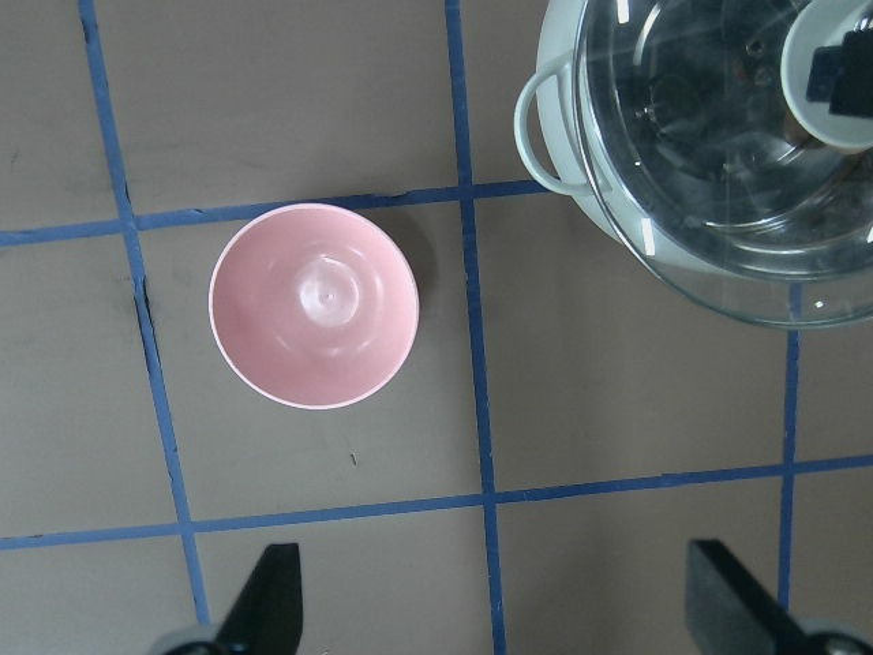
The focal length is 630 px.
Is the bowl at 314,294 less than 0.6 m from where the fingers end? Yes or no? yes
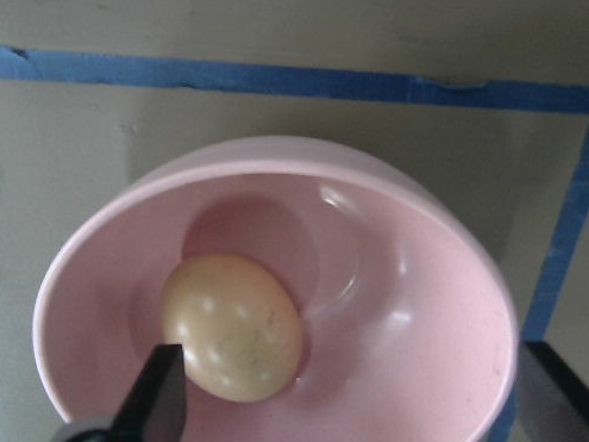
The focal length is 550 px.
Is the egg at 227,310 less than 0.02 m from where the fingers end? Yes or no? no
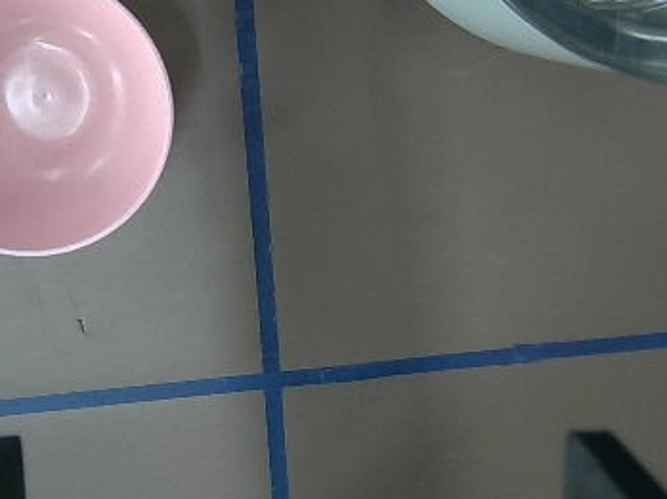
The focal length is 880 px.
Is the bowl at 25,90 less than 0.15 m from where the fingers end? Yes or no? no
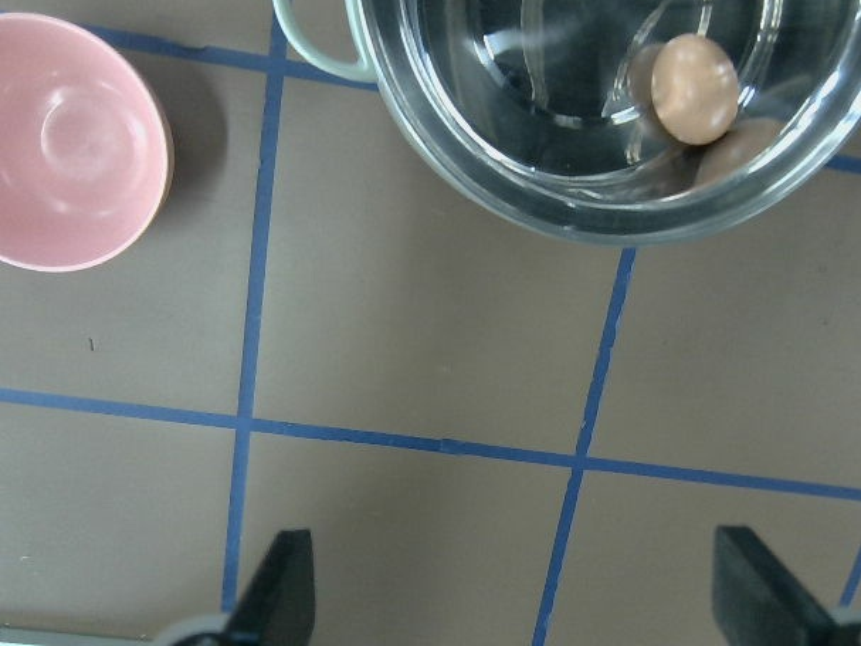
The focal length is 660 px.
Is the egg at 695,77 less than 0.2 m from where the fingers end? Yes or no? no
